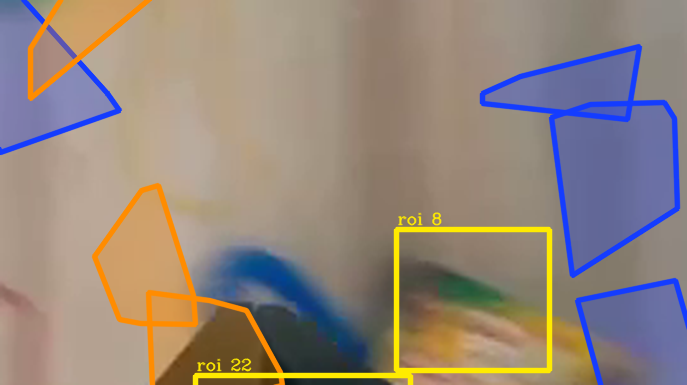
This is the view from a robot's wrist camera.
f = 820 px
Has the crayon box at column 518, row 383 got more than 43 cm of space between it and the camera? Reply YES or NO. NO
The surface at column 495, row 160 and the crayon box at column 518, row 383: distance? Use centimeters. 8.7 cm
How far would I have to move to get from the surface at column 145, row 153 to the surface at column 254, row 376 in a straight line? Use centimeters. 21.2 cm
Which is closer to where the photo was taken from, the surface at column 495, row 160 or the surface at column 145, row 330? the surface at column 145, row 330
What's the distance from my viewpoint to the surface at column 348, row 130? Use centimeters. 31.1 cm
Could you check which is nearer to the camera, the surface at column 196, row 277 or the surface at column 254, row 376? the surface at column 254, row 376
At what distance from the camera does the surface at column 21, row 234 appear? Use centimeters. 26.3 cm
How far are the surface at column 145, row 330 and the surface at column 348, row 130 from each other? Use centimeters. 10.5 cm
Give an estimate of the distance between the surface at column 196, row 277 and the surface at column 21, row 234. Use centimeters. 6.2 cm
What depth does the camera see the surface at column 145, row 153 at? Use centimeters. 28.2 cm
